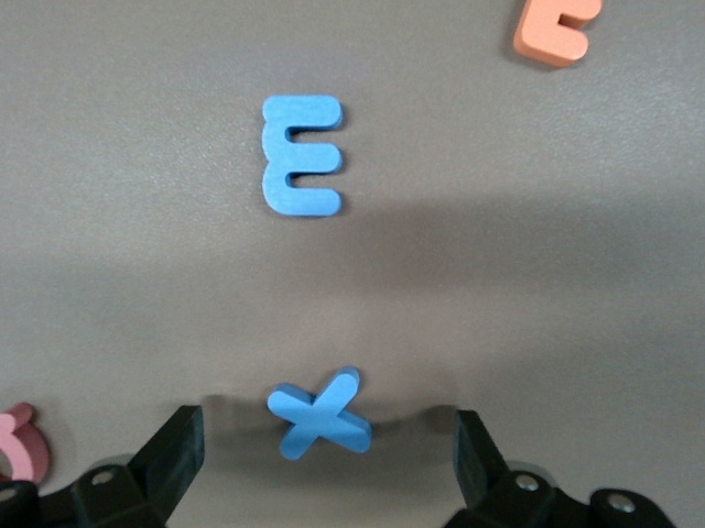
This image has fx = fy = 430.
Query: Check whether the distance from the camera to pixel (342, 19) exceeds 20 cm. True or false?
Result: False.
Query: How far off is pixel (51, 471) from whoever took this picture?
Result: ~15.8 cm.
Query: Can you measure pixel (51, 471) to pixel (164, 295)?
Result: ~8.2 cm.
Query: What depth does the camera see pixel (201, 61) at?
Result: ~13.5 cm.
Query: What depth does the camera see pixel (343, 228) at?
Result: ~14.1 cm.
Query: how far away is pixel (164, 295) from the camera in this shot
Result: ~14.6 cm.
